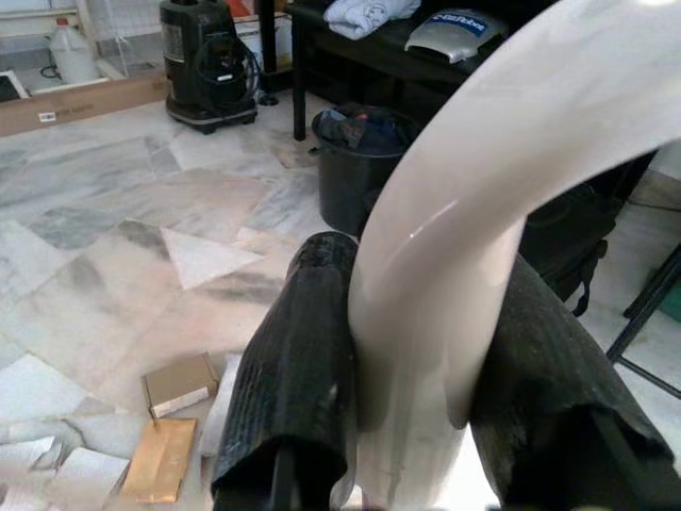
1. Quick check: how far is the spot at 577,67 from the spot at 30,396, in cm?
98.3
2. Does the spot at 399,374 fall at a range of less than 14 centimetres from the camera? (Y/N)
Y
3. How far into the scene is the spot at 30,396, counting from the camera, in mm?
774
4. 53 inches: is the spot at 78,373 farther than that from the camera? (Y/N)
N
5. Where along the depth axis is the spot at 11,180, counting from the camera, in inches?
46.9
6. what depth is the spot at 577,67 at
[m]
0.058
